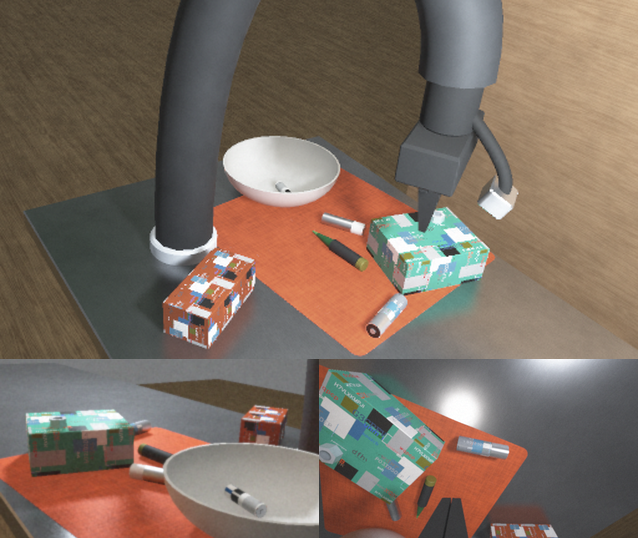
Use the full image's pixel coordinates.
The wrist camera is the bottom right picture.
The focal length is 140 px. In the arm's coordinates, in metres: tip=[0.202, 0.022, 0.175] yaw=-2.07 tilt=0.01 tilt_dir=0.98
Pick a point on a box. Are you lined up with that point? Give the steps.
Box: pixel (369, 434)
Going straight down, the gripper lands at: (463, 437)
Offset right in the image ~ -0.098 m
Offset up in the image ~ 0.016 m
Image right, in the arm's axes = (cos(yaw), sin(yaw)) = (cos(-2.07), sin(-2.07)) = (-0.479, -0.878)
Image up, in the arm's axes = (-sin(yaw), cos(yaw)) = (0.878, -0.479)
Move = offset right * image right + offset up * image up = -0.098 * (-0.479, -0.878) + 0.016 * (0.878, -0.479) = (0.061, 0.078) m
New position = tip + move = (0.202, 0.022) + (0.061, 0.078) = (0.263, 0.100) m
Distance to move = sqrt(0.061**2 + 0.078**2) = 0.099 m
Lined up (within 0.02 m)? 0.099 >= 0.02, so no
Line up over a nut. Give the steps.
Nut: pixel (331, 450)
Going straight down, the gripper lands at: (463, 437)
Offset right in the image ~ -0.137 m
Offset up in the image ~ 0.001 m
Image right, in the arm's axes = (cos(yaw), sin(yaw)) = (cos(-2.07), sin(-2.07)) = (-0.479, -0.878)
Image up, in the arm's axes = (-sin(yaw), cos(yaw)) = (0.878, -0.479)
Move = offset right * image right + offset up * image up = -0.137 * (-0.479, -0.878) + 0.001 * (0.878, -0.479) = (0.067, 0.120) m
New position = tip + move = (0.202, 0.022) + (0.067, 0.120) = (0.269, 0.142) m
Distance to move = sqrt(0.067**2 + 0.120**2) = 0.137 m
Lined up before the move (within 0.02 m)? 0.137 >= 0.02, so no
